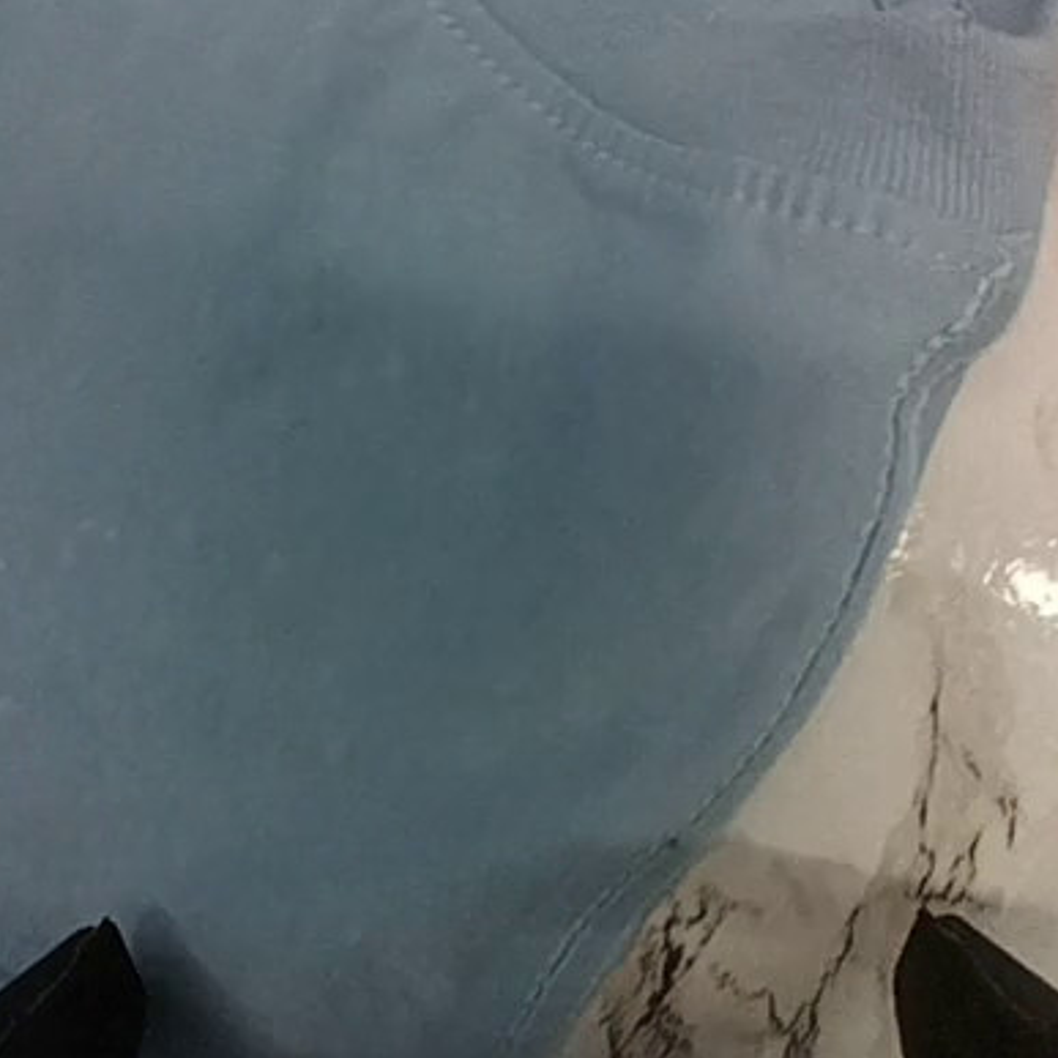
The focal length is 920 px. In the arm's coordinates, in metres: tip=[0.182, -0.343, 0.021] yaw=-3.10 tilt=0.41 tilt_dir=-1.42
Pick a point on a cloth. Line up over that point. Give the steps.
Cloth: pixel (343, 329)
Going straight down, the gripper lands at: (521, 955)
Error right in the picture: about -0.018 m
Error up in the picture: about 0.073 m
Picture right, in the arm's axes = (cos(yaw), sin(yaw)) = (cos(-3.10), sin(-3.10)) = (-0.999, -0.042)
Picture up, in the arm's axes = (-sin(yaw), cos(yaw)) = (0.042, -0.999)
Move = error right * picture right + error up * picture up = -0.018 * (-0.999, -0.042) + 0.073 * (0.042, -0.999) = (0.021, -0.072) m
Target = tip + move = (0.182, -0.343) + (0.021, -0.072) = (0.203, -0.415) m
Distance to move = sqrt(0.021^2 + (-0.072)^2) = 0.075 m
Lined up before the move (within 0.02 m)? 0.075 >= 0.02, so no
